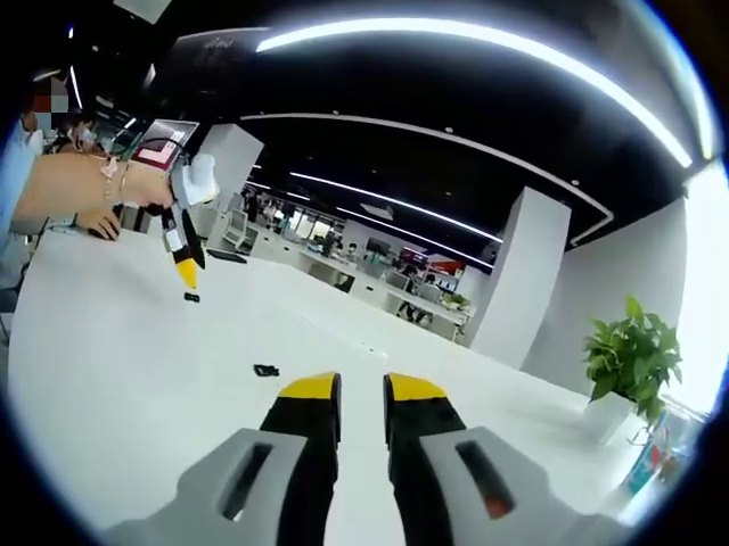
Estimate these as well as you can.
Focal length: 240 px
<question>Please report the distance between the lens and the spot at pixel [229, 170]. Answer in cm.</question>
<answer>410.6</answer>
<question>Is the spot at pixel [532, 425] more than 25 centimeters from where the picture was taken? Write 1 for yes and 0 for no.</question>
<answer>1</answer>
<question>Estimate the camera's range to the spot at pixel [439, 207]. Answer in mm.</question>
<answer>4739</answer>
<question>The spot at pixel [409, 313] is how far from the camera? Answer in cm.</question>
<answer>354.0</answer>
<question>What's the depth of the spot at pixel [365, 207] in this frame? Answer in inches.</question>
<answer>190.4</answer>
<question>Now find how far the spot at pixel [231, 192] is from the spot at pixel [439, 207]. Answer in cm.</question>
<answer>435.4</answer>
